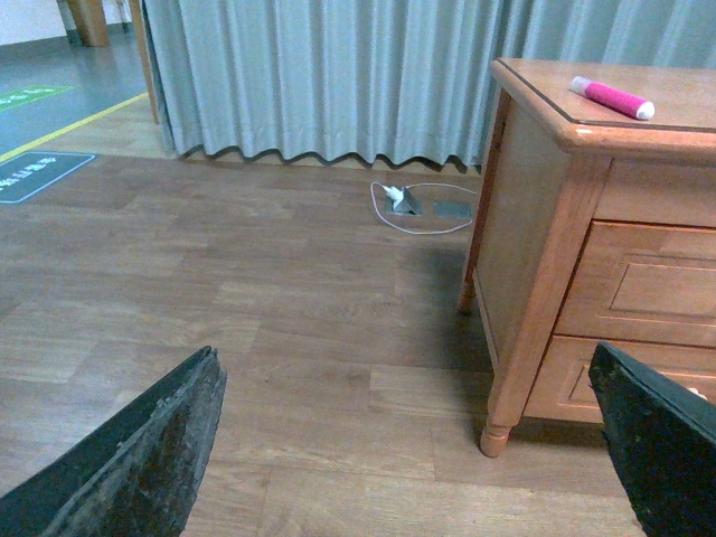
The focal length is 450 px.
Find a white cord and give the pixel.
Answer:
(393,192)

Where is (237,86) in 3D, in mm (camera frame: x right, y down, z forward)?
(-436, -685, 1616)

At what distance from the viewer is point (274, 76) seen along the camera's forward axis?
1615 millimetres

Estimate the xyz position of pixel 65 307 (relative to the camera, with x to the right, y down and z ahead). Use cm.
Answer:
(-64.7, 7.1, 98.0)

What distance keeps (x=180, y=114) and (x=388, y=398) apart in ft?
4.64

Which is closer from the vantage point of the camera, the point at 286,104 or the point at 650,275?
the point at 650,275

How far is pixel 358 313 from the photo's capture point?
1.00m

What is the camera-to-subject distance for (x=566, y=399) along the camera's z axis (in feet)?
1.95

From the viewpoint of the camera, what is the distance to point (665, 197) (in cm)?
42.4

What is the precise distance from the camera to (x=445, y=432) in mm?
733

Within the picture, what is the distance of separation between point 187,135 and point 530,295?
1.61m

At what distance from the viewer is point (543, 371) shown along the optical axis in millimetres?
568

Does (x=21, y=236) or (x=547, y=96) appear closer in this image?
(x=547, y=96)

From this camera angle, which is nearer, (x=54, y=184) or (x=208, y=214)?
(x=208, y=214)

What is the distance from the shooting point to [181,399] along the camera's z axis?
0.08 metres

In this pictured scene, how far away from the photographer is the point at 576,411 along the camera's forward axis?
0.60m

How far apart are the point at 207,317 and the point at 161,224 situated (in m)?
0.50

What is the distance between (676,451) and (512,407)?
0.58 m
